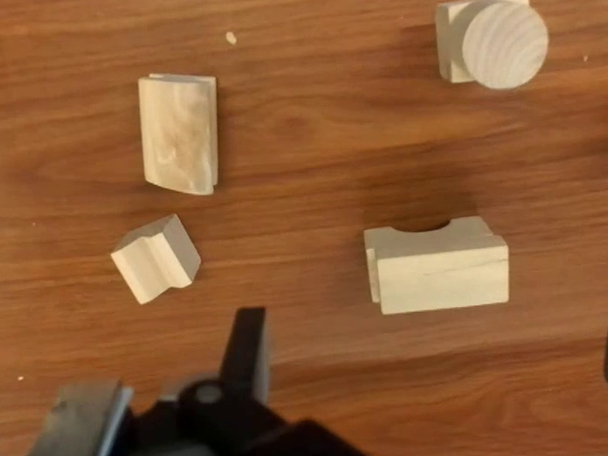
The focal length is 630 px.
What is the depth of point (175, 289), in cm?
35.1
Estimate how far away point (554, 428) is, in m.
0.39
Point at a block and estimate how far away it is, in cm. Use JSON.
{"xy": [421, 241], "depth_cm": 31.3}
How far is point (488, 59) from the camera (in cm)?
21.7
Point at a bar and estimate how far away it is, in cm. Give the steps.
Position in the image: (444, 281)
Edges: (434, 231), (443, 308)
Apparent size = √((443 − 434)² + (308 − 231)²) = 78 px
True size ≈ 3.9 cm
Depth = focal length × true size ÷ apparent size = 630 × 3.9 ÷ 78 = 31.5 cm
